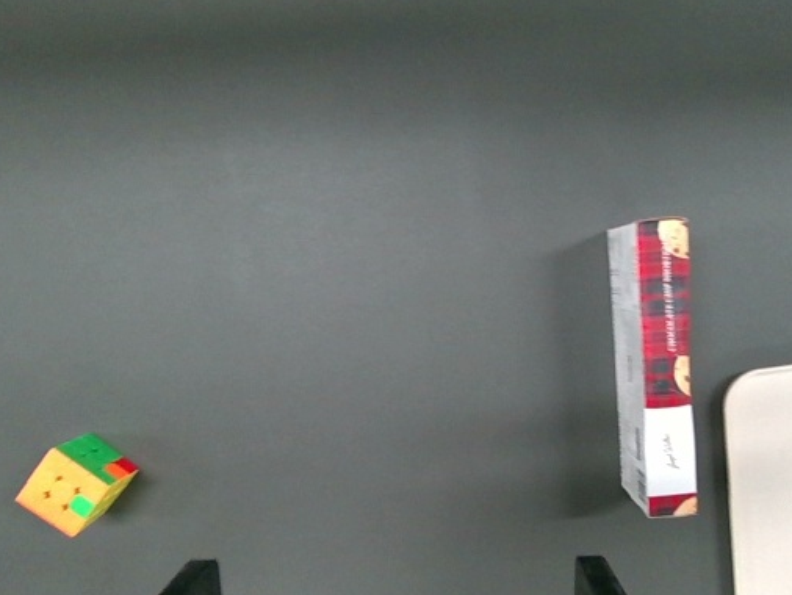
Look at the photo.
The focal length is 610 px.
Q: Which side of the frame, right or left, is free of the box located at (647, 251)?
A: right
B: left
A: B
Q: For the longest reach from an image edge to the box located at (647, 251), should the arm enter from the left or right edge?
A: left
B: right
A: A
